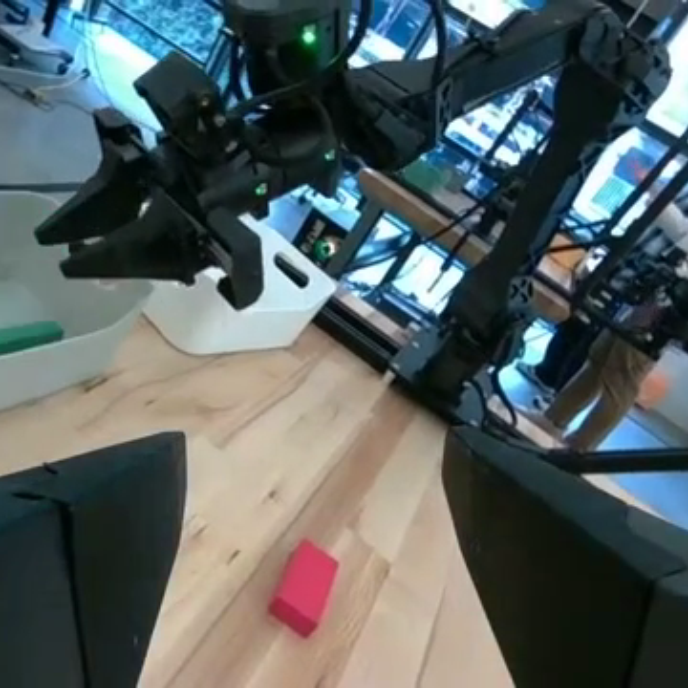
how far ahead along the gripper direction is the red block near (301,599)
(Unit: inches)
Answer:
8.2 in
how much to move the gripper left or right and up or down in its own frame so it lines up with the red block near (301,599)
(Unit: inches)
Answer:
right: 0.6 in, down: 8.6 in
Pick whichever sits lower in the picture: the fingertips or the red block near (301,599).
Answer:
the red block near (301,599)
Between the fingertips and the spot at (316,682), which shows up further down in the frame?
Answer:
the spot at (316,682)
